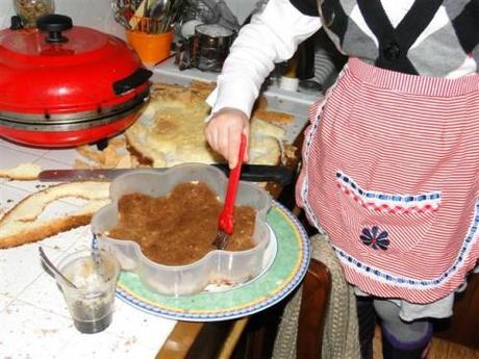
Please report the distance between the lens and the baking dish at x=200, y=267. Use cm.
117.0 cm
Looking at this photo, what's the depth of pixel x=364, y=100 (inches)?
51.0 in
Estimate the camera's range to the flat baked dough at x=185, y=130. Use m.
1.585 m
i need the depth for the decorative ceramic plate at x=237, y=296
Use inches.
47.0 in
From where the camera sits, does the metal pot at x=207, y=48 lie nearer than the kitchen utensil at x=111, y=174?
No
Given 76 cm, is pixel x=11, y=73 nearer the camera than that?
No
